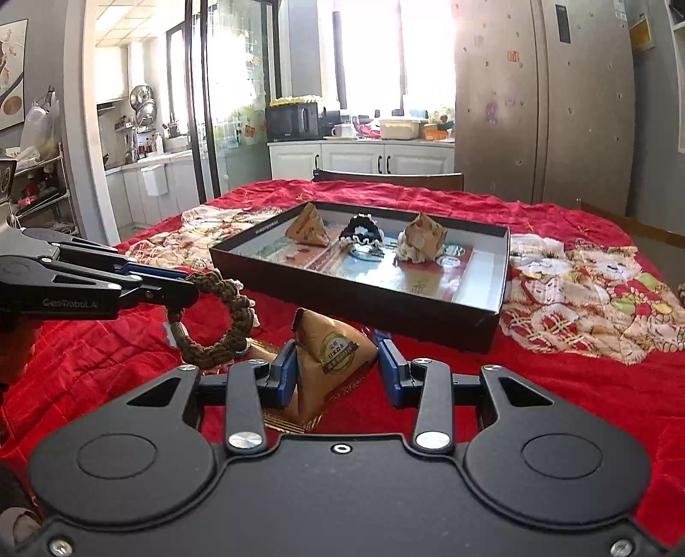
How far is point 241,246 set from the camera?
40.8 cm

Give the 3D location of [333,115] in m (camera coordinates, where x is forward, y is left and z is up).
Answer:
(2.108, 0.054, 1.114)

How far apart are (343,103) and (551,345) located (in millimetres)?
2487

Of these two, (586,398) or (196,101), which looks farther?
(196,101)

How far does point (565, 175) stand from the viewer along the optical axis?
1141 millimetres

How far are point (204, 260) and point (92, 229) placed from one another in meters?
1.288

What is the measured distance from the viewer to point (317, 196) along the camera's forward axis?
67.4cm

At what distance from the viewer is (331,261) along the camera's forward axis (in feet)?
1.284

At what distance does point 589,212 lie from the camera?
59.8cm

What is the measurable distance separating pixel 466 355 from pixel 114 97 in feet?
14.341

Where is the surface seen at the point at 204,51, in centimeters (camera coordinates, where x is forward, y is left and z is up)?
(153.7, 87.1, 138.6)

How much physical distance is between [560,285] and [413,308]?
7.81 inches

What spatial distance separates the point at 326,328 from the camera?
12.6 centimetres

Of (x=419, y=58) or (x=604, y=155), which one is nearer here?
(x=604, y=155)

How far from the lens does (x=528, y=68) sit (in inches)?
39.95

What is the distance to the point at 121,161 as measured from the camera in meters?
3.185

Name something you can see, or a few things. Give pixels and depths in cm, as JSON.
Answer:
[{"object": "brown pyramid packet", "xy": [333, 351], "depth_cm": 12.4}, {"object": "red cloth", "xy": [578, 386], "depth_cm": 18.2}]

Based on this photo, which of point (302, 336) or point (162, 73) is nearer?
point (302, 336)
